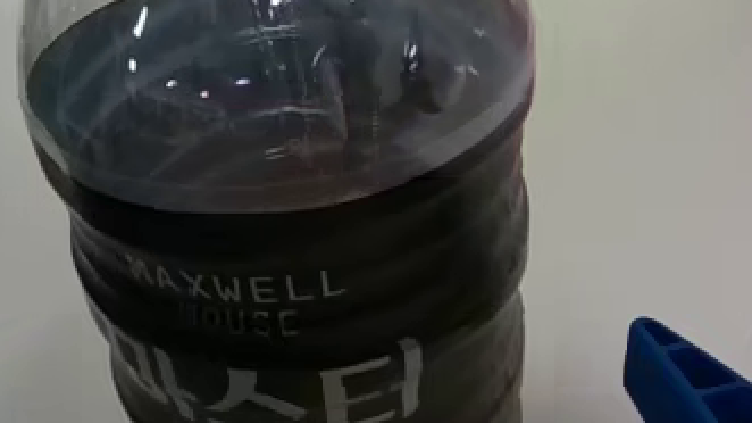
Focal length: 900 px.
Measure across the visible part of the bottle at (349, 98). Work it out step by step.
Actual size ≈ 6.2 cm
Edges: (23, 98), (528, 98)
Size in the image = 528 - 23 = 505 px
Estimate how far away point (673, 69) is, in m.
0.326
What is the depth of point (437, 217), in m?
0.103
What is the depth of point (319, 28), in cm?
9.6
